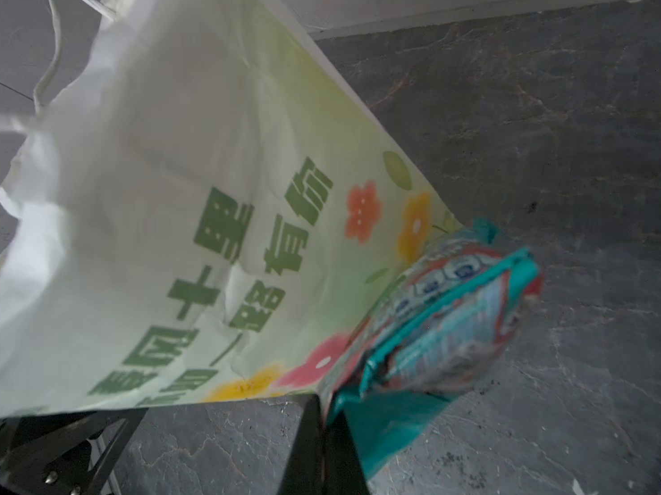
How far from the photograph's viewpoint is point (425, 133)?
1.024 ft

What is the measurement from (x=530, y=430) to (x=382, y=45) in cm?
40.1

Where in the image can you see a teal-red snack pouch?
[449,328]

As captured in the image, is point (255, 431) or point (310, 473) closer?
point (310, 473)

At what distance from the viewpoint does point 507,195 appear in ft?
0.834

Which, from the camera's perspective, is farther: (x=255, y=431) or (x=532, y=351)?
(x=255, y=431)

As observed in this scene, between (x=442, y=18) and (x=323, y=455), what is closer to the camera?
(x=323, y=455)

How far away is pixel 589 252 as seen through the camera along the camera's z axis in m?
0.215

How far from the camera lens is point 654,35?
0.740ft

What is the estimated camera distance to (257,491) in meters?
0.316

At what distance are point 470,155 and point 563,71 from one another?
0.092 metres

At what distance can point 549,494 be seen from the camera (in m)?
0.197

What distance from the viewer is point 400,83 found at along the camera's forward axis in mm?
347

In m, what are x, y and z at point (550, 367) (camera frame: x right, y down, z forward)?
(0.152, 0.078, 0.212)

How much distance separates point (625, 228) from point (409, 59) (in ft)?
0.862

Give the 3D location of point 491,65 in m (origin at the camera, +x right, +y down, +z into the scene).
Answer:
(0.155, -0.165, 0.290)

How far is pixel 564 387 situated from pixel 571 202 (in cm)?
12.4

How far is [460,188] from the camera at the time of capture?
0.911 ft
